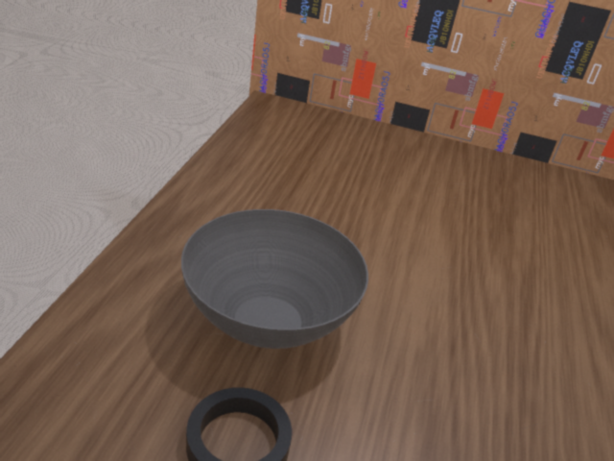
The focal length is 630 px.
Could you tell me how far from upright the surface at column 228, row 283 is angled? 46 deg.
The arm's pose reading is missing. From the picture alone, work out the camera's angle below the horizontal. 36 deg.
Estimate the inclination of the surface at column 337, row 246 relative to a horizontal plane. 71 deg.
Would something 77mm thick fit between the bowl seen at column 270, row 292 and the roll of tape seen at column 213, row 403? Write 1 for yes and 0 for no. 0
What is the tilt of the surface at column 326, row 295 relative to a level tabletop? 48 deg.
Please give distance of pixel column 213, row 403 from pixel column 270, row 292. 201mm.
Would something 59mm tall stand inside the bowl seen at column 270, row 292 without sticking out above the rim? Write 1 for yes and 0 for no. 1
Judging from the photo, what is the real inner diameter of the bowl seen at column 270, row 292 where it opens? 208mm.
